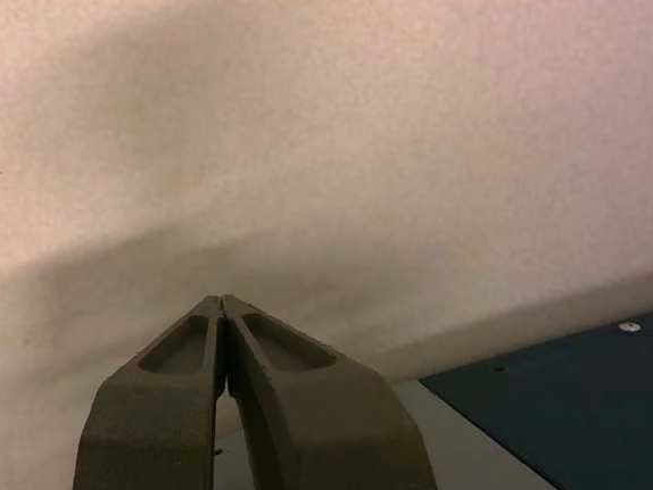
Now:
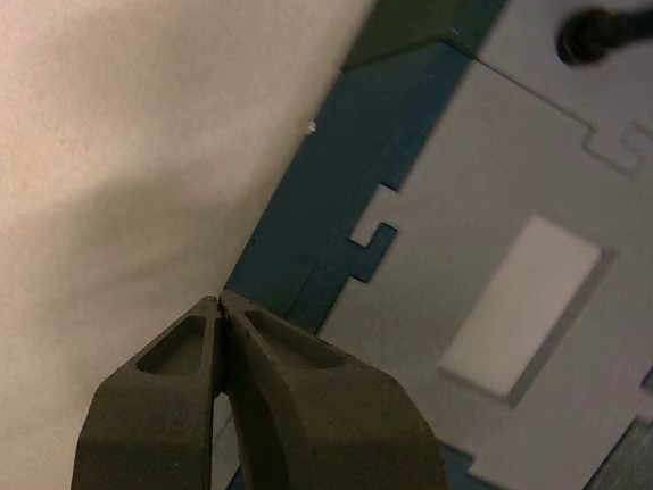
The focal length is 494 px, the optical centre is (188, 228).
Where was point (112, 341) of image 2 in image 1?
out of view
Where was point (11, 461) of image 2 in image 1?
out of view
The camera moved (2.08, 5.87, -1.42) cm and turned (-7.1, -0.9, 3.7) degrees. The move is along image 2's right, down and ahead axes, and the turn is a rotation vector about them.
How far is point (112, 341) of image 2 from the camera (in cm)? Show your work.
In image 1: out of view, so can't triangulate
Depth ≈ 19.6 cm
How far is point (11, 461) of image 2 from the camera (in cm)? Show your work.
In image 1: out of view, so can't triangulate
Depth ≈ 20.5 cm
